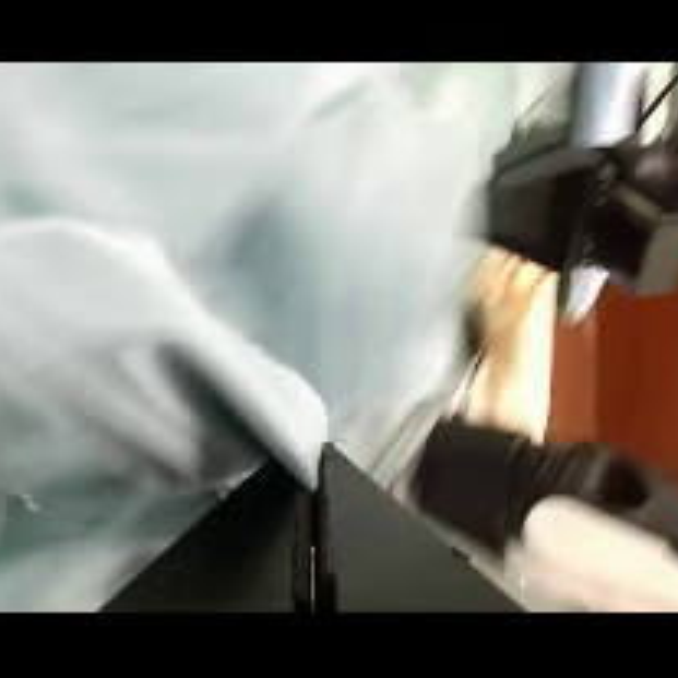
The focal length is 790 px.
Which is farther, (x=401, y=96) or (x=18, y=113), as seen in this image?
(x=401, y=96)

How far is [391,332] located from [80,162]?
0.325m

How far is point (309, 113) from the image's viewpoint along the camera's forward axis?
1.415 ft

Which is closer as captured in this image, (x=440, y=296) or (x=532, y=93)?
(x=440, y=296)

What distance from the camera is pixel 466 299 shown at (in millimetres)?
719

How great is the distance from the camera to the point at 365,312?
54.0cm

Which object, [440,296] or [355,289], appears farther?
[440,296]

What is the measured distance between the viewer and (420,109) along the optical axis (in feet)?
1.847

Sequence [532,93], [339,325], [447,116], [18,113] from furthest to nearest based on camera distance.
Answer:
[532,93] → [447,116] → [339,325] → [18,113]

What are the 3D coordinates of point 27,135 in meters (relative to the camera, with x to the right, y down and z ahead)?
(-0.109, -0.071, 0.274)

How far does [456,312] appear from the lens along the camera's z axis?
0.706 metres

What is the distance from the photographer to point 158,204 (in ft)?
1.109

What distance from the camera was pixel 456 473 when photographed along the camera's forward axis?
24.31 inches

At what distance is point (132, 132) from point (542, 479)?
42.6 cm

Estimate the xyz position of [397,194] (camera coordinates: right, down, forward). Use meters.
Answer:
(0.041, -0.101, 0.554)

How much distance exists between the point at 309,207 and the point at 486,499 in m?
0.283

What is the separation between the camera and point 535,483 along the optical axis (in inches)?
24.04

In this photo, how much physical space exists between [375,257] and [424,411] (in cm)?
17.4

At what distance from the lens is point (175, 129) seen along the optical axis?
0.339 metres

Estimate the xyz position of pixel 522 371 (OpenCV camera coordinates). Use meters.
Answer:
(0.179, 0.032, 0.772)

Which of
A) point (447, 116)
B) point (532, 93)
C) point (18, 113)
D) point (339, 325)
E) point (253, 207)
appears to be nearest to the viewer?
point (18, 113)

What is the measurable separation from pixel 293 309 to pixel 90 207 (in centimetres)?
17.0

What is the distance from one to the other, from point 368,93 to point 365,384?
0.645ft
